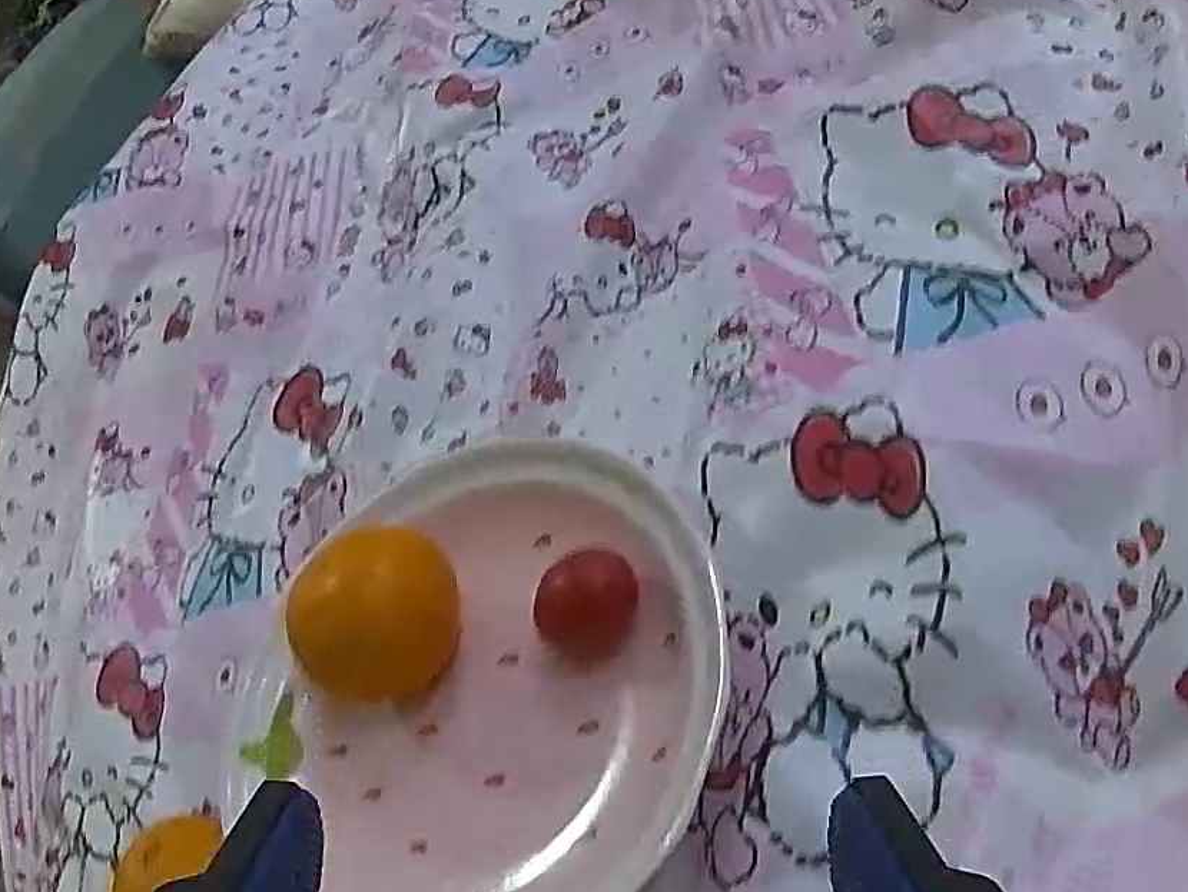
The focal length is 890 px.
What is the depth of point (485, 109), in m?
0.433
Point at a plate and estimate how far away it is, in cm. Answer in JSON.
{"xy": [503, 812], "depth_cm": 27.8}
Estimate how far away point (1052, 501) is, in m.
0.222
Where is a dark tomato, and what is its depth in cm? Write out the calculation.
Location: (590, 599)
Opposite edges: (572, 656), (599, 549)
Size in the image = √((599 − 572)² + (656 − 549)²) = 110 px
Actual size ≈ 3.5 cm
Distance from the camera = focal length × actual size ÷ size in the image = 890 × 3.5 ÷ 110 = 28.3 cm
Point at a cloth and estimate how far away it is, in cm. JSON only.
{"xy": [1147, 231], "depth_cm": 22.1}
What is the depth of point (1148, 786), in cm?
18.9
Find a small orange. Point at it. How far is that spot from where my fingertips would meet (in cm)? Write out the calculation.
Where the fingertips would meet: at (582, 811), depth ≈ 12.9 cm
Small orange: at (375, 599), depth ≈ 28.9 cm
Ahead = object depth − fingertip depth = 28.9 − 12.9 = 16.0 cm
Right of the fingertips ≈ -6.7 cm
Down from the fingertips ≈ -2.6 cm
Straight-line distance = √(ahead² + right² + down²) = √(16.0² + (-6.7)² + (-2.6)²) = 17.5 cm
